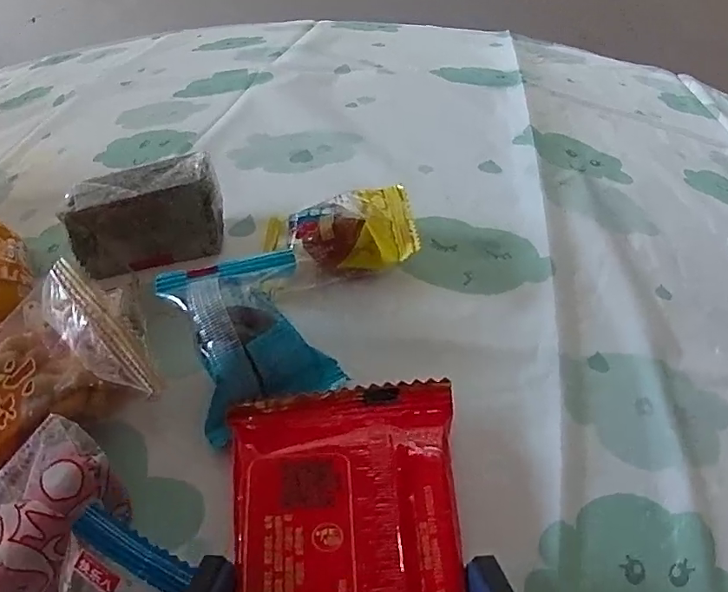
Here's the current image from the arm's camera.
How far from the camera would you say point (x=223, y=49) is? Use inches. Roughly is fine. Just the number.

17

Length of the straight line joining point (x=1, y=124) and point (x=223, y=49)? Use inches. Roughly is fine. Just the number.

8

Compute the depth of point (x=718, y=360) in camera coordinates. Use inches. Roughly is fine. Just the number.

7

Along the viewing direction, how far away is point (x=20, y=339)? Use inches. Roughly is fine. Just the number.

5

